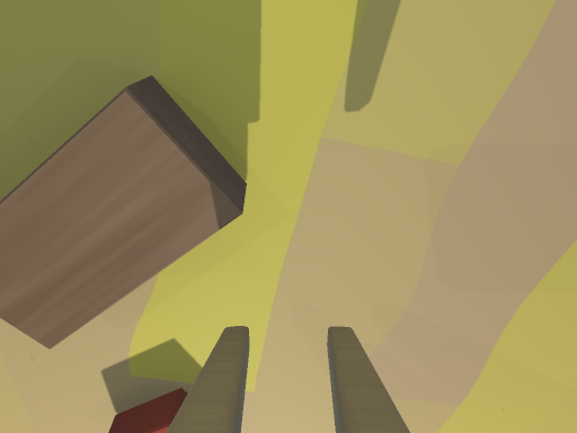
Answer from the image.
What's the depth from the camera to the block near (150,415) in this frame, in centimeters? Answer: 15.5 cm
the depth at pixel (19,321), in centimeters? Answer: 11.1 cm
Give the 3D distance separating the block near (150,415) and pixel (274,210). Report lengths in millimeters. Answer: 107 mm
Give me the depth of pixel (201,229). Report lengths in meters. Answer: 0.099 m
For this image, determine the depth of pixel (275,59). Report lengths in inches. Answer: 3.9 in
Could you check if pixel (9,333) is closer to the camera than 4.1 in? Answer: nope
